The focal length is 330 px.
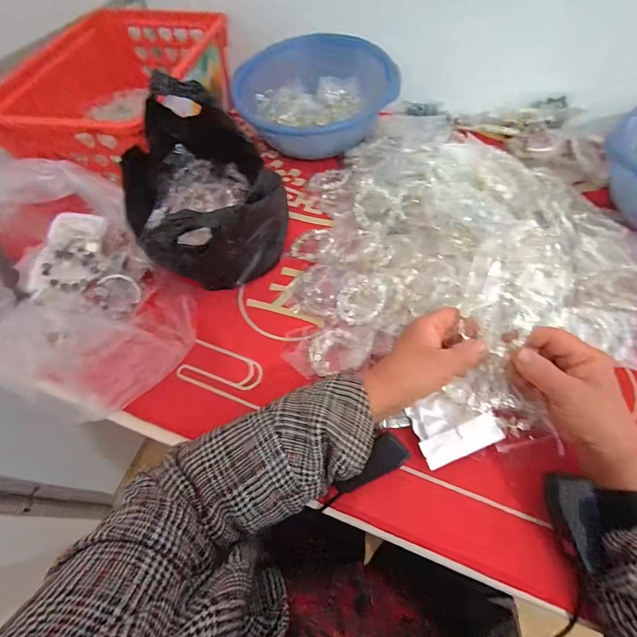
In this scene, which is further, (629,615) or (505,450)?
(505,450)

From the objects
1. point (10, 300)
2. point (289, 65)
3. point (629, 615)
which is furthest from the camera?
point (289, 65)

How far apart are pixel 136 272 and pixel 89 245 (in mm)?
61

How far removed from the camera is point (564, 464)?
31.5 centimetres

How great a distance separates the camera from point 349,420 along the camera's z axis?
0.898 feet

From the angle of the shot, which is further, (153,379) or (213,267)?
(213,267)

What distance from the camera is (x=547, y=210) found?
41.3cm

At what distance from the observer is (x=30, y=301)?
1.273ft

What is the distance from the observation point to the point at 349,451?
26.7 cm

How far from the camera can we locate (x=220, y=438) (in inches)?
11.27

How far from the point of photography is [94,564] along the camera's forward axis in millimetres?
203

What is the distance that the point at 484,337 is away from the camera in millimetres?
317

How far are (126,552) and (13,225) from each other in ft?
1.268

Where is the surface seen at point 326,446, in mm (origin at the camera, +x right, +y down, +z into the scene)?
(7, 107, 278)

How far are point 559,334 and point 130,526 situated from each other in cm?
36.7

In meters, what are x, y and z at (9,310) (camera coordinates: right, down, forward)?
(-0.339, -0.009, 0.364)

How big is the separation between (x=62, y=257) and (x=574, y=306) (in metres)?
0.615

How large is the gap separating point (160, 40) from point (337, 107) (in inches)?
13.71

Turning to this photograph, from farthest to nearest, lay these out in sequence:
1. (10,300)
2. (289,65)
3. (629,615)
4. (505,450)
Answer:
1. (289,65)
2. (10,300)
3. (505,450)
4. (629,615)

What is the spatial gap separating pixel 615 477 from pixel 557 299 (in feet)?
0.608

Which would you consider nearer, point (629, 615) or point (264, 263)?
point (629, 615)

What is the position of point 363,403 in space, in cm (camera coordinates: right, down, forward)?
(3.8, 7.2, 28.0)

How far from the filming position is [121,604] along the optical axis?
18.6 cm
